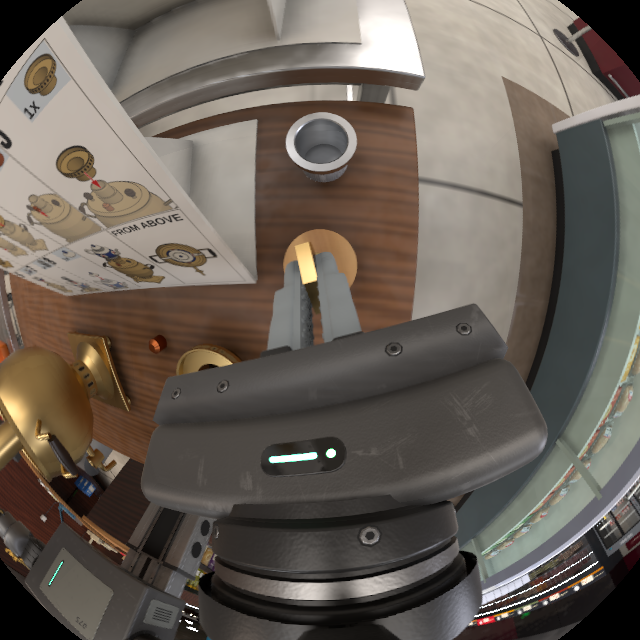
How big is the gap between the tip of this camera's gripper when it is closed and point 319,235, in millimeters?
73

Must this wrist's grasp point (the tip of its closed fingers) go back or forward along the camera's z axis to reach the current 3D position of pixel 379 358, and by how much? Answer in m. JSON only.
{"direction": "back", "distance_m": 0.090}

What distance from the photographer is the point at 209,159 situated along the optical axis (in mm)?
213

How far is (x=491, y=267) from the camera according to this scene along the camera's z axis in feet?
2.887

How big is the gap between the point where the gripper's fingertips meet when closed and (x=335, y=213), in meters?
0.115

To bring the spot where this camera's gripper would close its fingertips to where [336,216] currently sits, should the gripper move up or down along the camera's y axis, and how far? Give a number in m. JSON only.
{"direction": "up", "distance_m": 0.075}

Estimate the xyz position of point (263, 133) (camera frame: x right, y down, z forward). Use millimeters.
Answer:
(-62, -206, 205)

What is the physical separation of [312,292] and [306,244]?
0.027 m

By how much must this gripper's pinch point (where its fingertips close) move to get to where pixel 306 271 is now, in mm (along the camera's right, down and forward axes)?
(-3, 6, -22)

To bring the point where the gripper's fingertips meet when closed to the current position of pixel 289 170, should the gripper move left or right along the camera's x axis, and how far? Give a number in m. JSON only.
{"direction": "left", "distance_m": 0.027}

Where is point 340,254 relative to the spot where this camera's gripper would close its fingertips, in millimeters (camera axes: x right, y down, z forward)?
(23, -28, 62)

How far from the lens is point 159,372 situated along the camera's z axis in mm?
311

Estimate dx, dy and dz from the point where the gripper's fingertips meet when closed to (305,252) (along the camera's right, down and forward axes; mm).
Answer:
(-3, -6, -21)

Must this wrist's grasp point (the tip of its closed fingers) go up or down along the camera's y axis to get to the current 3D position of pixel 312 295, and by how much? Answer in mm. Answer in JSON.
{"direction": "down", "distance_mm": 18}

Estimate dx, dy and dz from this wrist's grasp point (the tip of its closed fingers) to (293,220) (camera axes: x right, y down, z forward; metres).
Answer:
(-0.023, -0.072, 0.087)

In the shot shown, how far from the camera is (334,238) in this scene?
208mm

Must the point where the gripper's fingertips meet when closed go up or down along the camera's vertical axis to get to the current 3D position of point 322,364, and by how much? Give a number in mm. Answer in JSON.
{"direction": "down", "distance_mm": 43}

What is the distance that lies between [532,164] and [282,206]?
136.9 centimetres

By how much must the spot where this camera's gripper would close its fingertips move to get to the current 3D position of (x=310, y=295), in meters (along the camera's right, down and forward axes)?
(-0.001, 0.018, -0.017)

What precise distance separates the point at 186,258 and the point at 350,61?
0.819 ft
